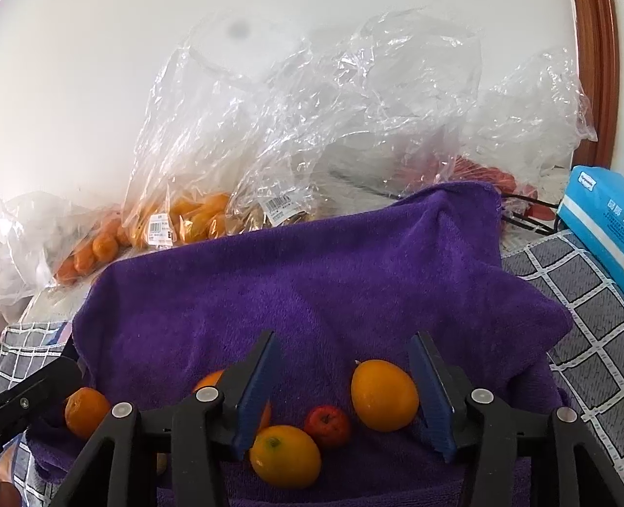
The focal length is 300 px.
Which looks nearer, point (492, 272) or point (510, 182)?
point (492, 272)

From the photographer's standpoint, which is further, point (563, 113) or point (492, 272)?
point (563, 113)

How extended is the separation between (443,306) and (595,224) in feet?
0.507

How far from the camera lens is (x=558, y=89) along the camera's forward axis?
0.214m

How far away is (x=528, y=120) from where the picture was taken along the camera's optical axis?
25.2cm

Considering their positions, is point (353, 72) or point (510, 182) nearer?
point (353, 72)

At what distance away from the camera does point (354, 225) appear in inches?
9.30

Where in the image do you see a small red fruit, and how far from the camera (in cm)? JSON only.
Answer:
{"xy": [327, 426], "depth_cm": 12.3}

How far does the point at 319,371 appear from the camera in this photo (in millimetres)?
166

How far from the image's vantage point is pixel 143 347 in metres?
0.210

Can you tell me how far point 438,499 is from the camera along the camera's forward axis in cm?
7.5

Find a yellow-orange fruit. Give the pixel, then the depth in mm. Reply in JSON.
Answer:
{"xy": [384, 395], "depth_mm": 122}

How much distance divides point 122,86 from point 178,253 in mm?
287

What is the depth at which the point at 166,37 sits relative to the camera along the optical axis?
28.3cm

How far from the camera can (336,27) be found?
285 mm

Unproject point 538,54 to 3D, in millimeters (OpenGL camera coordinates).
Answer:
(261, 246, -222)

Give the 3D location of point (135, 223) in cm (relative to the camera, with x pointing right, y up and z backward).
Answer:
(-23.3, 4.0, -34.5)

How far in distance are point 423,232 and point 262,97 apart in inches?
8.69

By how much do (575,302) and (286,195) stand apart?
25.6 centimetres
